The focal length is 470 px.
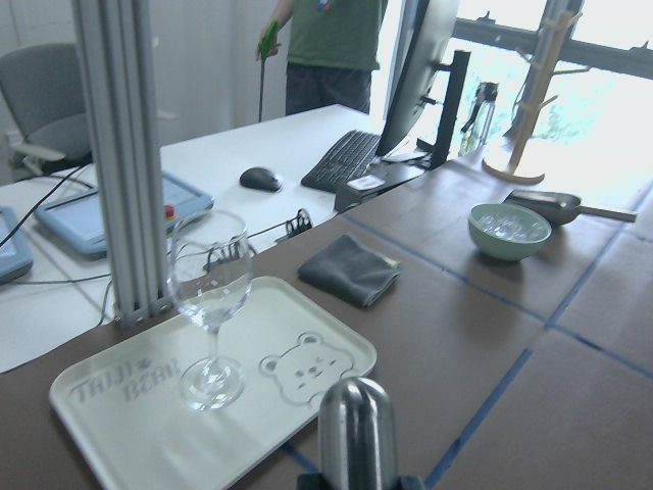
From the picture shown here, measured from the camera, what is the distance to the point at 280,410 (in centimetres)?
47.7

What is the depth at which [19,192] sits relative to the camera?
87.9cm

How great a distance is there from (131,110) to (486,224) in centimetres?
56.0

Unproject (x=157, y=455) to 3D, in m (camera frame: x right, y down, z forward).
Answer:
(-0.153, 0.187, 0.427)

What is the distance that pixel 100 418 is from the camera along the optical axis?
0.454 m

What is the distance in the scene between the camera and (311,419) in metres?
0.471

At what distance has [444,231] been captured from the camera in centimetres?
79.1

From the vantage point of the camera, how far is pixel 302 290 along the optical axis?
63.7 centimetres

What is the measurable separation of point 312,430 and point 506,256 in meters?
0.419

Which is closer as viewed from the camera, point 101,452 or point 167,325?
point 101,452

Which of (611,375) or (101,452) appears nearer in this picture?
(101,452)

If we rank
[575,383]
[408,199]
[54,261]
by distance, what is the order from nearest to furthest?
[575,383] → [54,261] → [408,199]

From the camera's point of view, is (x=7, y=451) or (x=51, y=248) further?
(x=51, y=248)

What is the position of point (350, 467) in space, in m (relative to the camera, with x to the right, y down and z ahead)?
(0.007, 0.067, 0.145)

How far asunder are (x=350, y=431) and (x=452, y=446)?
361 millimetres

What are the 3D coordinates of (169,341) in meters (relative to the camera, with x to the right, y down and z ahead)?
(-0.179, 0.107, 0.541)

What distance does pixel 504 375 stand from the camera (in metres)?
0.543

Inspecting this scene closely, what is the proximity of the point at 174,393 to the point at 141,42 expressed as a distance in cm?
34.5

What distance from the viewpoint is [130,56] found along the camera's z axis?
1.462 feet

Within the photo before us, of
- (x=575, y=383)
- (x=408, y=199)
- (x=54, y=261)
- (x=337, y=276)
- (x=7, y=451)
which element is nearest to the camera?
(x=7, y=451)

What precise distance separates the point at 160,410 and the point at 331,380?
175 millimetres

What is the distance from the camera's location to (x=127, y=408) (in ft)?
1.523

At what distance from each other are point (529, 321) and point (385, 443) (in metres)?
0.534
